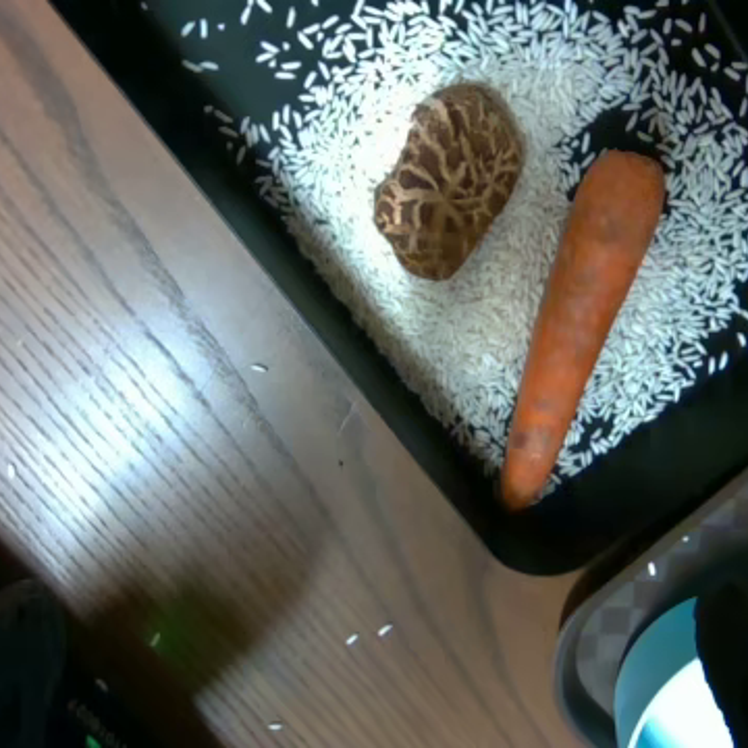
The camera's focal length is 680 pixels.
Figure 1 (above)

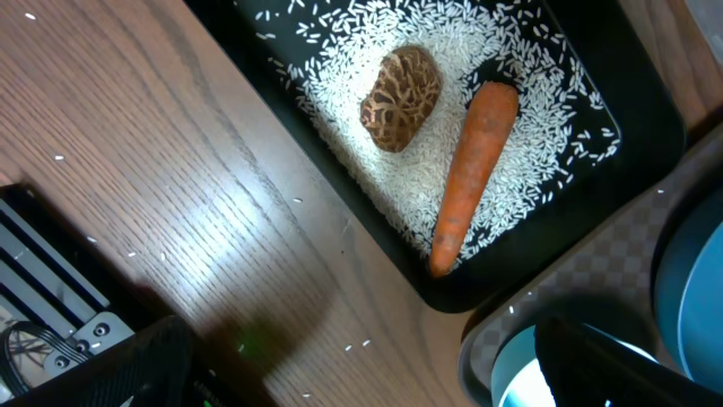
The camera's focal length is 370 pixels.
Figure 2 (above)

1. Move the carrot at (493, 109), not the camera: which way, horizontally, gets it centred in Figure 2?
left
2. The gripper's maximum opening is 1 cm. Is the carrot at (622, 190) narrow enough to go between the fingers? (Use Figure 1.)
no
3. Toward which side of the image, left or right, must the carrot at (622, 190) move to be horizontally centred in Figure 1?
left
